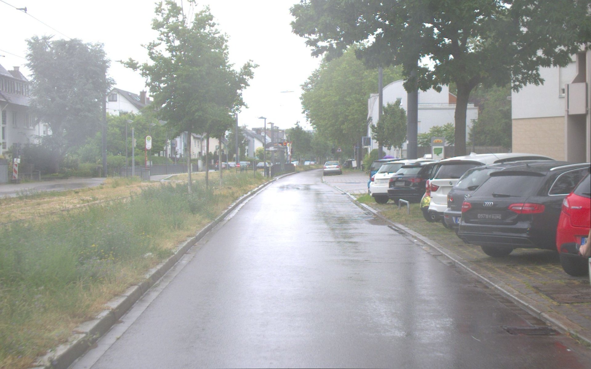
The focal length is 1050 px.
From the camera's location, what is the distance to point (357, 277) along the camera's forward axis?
1409cm

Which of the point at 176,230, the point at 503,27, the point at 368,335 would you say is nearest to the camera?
the point at 368,335

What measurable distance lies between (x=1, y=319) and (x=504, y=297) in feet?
22.7

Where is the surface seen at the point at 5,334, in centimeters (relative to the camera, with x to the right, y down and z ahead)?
(-213, 113, 779)

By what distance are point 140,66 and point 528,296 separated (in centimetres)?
1864

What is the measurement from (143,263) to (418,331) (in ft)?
14.8

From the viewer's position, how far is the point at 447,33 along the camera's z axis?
29907 mm

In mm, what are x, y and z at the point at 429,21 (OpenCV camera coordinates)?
(3419, -3975, 26567)

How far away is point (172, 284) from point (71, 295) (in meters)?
3.37

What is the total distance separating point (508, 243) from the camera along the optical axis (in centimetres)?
1513

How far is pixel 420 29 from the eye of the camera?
29.1 m

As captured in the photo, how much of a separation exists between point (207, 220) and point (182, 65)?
25.7 ft

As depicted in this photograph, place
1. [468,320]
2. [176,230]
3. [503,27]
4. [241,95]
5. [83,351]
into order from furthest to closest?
[241,95], [503,27], [176,230], [468,320], [83,351]

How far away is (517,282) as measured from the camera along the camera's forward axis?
13.4 meters

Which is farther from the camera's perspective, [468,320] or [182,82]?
[182,82]

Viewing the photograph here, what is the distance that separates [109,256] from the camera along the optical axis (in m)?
13.2

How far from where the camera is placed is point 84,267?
34.9ft

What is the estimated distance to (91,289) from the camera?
10.7 m

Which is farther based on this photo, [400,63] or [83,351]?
[400,63]

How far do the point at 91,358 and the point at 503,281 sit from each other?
21.8 feet

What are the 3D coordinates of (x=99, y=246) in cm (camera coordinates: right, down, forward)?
(-247, 83, 1339)

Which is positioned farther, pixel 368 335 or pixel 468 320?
pixel 468 320

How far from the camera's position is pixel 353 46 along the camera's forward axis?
2713 cm
